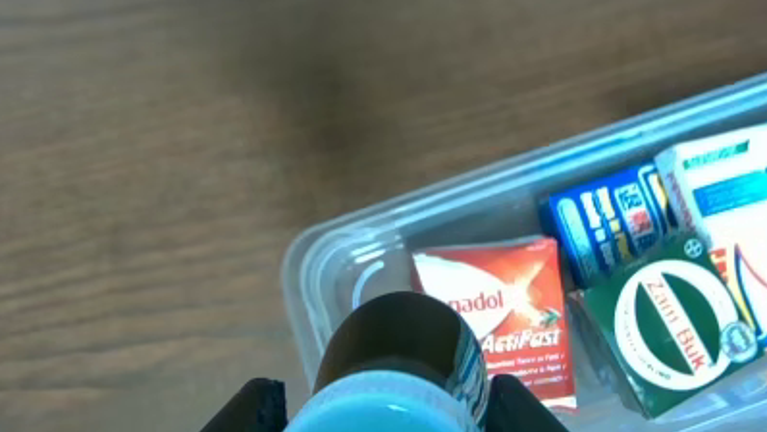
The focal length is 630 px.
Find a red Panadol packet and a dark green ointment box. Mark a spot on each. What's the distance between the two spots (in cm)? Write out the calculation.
Red Panadol packet: at (494, 282), depth ≈ 29.2 cm
Dark green ointment box: at (665, 321), depth ≈ 27.4 cm
Gap in the image plane ≈ 7.3 cm
Depth gap = 29.2 - 27.4 = 1.8 cm
Total distance = √(gap in the image plane² + depth gap²) = √(7.3² + 1.8²) = 7.5 cm
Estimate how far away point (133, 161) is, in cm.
34.8
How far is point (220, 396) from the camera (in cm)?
32.5
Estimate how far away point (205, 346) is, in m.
0.330
